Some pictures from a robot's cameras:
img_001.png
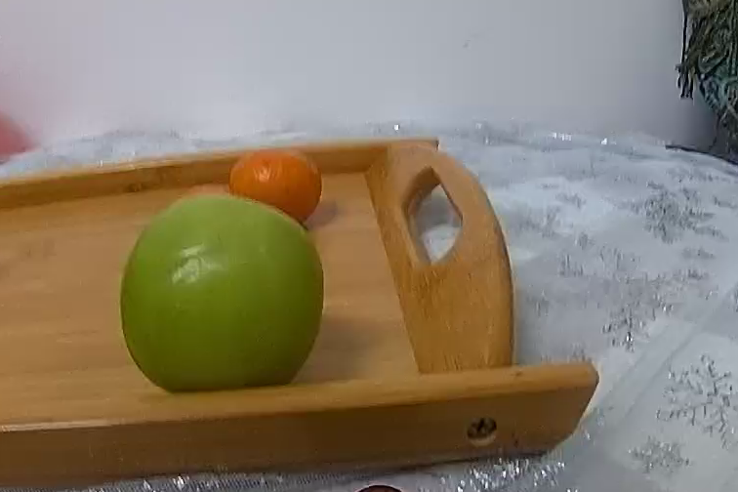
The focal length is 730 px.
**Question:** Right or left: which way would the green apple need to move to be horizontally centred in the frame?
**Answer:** right

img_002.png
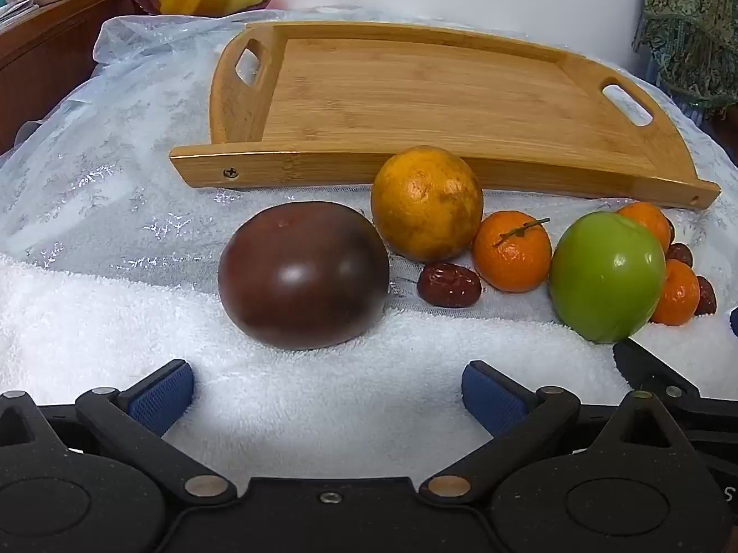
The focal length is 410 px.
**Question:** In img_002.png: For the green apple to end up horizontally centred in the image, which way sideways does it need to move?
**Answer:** left

